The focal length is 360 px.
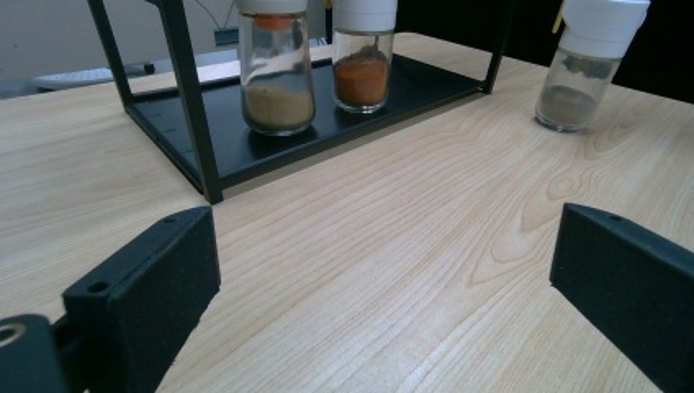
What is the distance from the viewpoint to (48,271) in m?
0.226

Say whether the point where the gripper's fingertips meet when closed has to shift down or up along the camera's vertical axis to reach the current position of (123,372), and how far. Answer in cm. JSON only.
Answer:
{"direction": "down", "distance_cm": 2.3}

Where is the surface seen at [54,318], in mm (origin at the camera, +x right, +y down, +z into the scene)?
(-165, 69, 199)

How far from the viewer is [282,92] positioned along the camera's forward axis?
33.0 centimetres

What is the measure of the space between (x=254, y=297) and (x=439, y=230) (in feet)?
0.470

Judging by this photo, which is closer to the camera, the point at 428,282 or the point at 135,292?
the point at 135,292

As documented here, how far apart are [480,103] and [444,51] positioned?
269mm

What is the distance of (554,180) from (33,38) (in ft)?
5.505

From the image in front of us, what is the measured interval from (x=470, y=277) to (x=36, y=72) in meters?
1.699

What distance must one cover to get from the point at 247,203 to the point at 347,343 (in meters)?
0.144

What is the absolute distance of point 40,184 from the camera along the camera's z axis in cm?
29.6

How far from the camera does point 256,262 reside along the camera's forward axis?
239mm

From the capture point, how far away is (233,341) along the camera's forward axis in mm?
193

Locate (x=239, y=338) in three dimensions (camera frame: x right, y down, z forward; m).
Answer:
(-0.059, 0.077, 0.194)

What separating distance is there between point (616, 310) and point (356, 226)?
20.2 centimetres

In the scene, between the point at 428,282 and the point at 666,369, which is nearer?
the point at 666,369

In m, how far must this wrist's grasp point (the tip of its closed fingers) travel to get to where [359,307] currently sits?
0.116

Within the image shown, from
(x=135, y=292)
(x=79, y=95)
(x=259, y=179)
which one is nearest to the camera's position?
(x=135, y=292)

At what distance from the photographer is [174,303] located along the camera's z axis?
0.246 ft

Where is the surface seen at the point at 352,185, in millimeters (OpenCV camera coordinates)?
(5, -10, 315)

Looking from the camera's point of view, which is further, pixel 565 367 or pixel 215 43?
pixel 215 43

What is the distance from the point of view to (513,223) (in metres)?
0.282

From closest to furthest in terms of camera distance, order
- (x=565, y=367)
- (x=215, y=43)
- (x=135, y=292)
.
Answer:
(x=135, y=292)
(x=565, y=367)
(x=215, y=43)

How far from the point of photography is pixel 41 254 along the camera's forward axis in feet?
0.774

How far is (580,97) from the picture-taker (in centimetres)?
39.7

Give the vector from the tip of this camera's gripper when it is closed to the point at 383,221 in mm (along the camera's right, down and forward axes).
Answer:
(19, 12, 164)

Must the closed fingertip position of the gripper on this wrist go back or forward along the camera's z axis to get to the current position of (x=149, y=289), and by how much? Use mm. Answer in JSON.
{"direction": "back", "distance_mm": 47}
